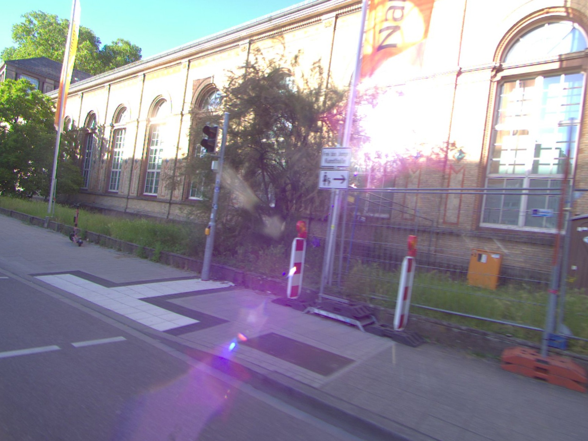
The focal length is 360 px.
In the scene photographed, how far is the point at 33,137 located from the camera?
74.9 ft

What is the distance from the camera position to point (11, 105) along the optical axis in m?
24.8

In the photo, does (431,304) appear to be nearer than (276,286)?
Yes

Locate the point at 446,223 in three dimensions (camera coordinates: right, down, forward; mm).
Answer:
(4565, 78, 10569)

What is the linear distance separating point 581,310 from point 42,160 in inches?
1085

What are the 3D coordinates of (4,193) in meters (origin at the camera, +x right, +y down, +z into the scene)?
(-17.83, -1.59, 23.67)

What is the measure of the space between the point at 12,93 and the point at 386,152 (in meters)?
26.7

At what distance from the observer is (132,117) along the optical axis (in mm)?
24474

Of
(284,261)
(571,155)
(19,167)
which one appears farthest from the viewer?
(19,167)

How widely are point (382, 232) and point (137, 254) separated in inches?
292

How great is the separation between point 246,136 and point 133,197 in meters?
16.2

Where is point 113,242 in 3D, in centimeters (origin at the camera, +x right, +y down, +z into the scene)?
(-543, 66, 1128)

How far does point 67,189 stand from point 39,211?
7945 millimetres

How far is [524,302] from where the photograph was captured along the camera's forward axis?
4.97m

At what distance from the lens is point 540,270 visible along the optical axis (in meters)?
8.84

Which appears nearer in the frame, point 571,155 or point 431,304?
point 571,155

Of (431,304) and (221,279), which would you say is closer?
(431,304)

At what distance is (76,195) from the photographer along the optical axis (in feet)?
95.8

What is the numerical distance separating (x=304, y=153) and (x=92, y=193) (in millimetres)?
23818

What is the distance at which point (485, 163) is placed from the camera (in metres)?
10.2

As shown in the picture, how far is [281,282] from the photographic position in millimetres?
6901

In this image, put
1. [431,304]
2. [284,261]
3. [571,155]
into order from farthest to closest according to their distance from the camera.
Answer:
1. [284,261]
2. [431,304]
3. [571,155]

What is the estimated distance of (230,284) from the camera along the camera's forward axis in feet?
25.6
